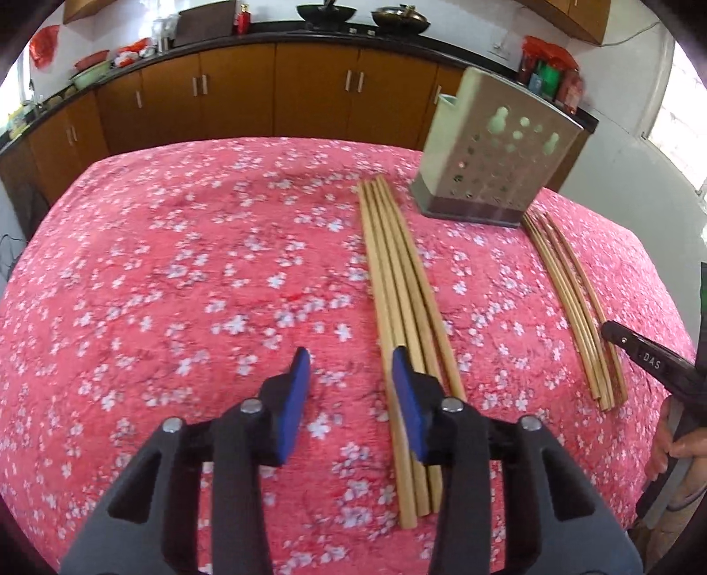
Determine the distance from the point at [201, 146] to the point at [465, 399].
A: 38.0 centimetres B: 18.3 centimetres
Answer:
A
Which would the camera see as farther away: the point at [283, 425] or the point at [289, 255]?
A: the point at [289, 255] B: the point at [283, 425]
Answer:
A
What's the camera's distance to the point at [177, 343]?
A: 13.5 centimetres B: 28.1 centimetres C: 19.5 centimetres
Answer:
A
